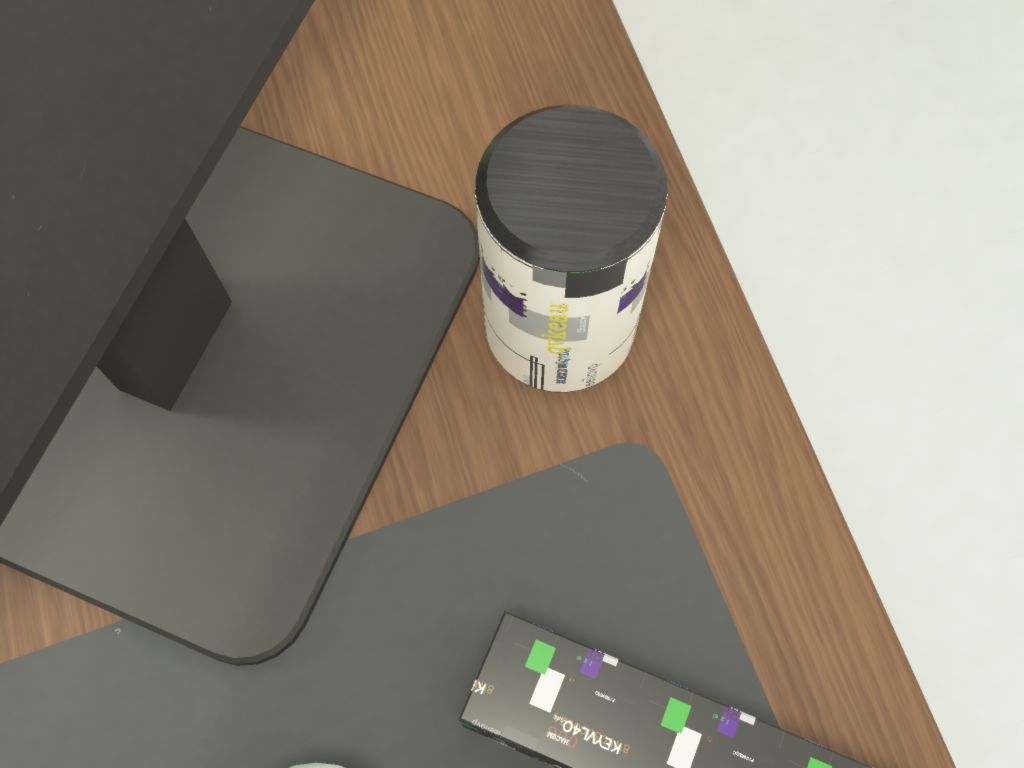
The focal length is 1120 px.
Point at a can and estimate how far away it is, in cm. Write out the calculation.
Location: (566, 242)
Edge pixels: (479, 248), (655, 248)
Apparent span = 655 - 479 = 176 px
Real span ≈ 6.2 cm
Distance from the camera = focal length * real span / apparent span = 1120 * 6.2 / 176 = 39.5 cm
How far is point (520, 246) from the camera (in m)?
0.373
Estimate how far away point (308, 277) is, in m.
0.491
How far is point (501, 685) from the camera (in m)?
0.401
